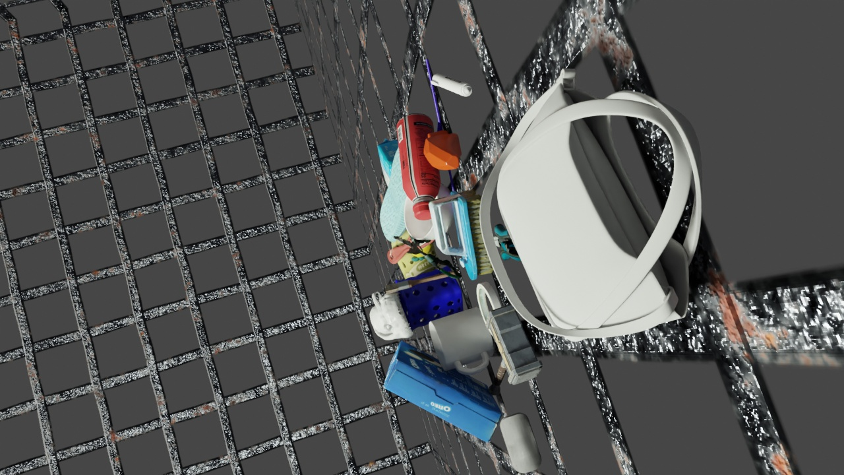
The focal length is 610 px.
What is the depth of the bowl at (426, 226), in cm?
104.2
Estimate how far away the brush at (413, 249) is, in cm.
123.1
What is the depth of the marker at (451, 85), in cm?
82.0
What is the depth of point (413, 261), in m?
1.260
